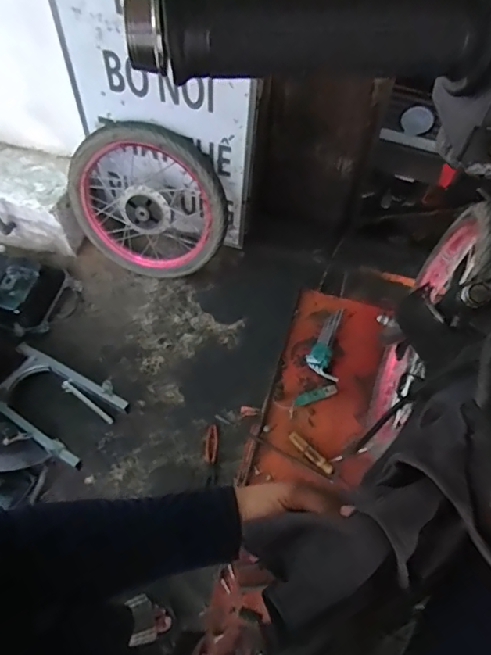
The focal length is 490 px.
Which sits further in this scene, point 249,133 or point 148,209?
point 148,209

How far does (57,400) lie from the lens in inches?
60.70

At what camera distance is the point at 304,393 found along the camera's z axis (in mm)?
1163

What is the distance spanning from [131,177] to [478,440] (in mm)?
1482

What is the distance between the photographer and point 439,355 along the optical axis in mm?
635

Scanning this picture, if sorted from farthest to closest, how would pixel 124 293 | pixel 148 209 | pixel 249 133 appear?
1. pixel 124 293
2. pixel 148 209
3. pixel 249 133

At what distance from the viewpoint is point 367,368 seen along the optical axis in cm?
118.8

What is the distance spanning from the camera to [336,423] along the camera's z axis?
1137mm

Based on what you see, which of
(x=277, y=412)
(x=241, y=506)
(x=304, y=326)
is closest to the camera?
(x=241, y=506)

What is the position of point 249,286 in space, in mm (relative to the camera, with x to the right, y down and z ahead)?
(16, -154, 1835)

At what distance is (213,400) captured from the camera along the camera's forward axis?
164.6cm

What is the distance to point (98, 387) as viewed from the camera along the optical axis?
1.464m

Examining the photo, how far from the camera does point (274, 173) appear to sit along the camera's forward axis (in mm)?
1798

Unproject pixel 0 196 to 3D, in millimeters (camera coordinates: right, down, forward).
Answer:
(-805, -430, 1604)

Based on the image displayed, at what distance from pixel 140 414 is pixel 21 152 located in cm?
102.1

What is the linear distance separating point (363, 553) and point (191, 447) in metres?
1.177

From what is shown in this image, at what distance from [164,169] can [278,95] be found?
42.1 cm

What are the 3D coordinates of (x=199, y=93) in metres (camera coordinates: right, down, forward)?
(-0.123, -0.631, 1.317)

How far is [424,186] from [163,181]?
3.803ft

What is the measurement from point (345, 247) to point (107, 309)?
928 mm

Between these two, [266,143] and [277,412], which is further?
[266,143]

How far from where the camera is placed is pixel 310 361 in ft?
3.863
